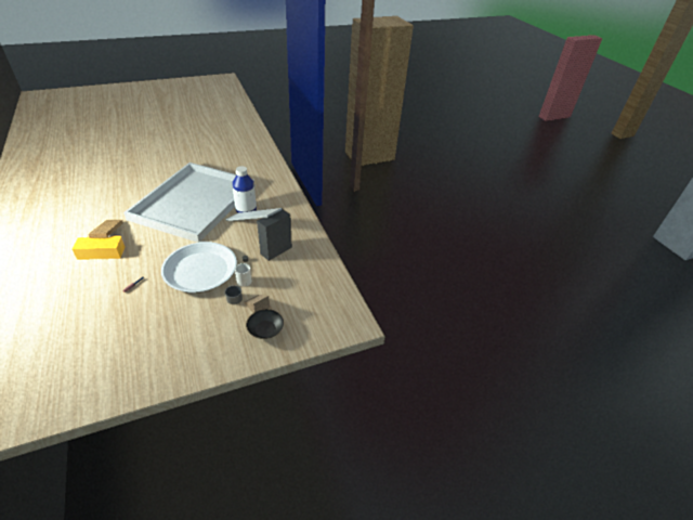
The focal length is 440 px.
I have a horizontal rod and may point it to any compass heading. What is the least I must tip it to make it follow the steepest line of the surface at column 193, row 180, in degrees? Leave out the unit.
0
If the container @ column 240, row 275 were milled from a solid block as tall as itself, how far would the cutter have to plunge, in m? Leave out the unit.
0.04
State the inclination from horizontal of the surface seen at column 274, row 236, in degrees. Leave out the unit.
90
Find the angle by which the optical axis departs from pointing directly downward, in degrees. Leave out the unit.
48
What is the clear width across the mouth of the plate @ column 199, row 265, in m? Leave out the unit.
0.17
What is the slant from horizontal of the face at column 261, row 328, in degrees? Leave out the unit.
3
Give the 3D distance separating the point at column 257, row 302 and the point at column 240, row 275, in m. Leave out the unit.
0.10
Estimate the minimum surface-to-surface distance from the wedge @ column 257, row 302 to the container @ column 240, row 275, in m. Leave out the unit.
0.04
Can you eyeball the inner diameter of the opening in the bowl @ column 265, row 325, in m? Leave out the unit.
0.08
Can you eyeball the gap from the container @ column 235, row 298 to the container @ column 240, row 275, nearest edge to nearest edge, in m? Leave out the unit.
0.02
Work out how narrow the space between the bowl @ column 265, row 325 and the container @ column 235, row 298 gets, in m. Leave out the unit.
0.06
